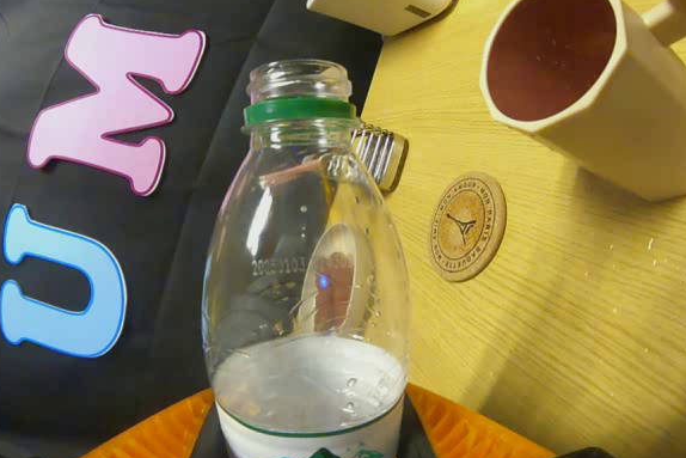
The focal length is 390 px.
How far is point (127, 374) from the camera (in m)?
0.654
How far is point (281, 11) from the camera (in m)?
0.643
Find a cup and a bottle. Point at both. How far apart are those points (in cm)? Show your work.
Cup: at (628, 138), depth ≈ 11.3 cm
Bottle: at (304, 293), depth ≈ 9.2 cm
Difference in the image plane ≈ 13.7 cm
Depth difference = 11.3 - 9.2 = 2.1 cm
Distance = sqrt(difference in the image plane^2 + depth difference^2) = sqrt(13.7^2 + 2.1^2) = 13.9 cm
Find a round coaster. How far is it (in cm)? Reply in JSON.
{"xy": [469, 209], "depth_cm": 30.3}
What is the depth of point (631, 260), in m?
0.162
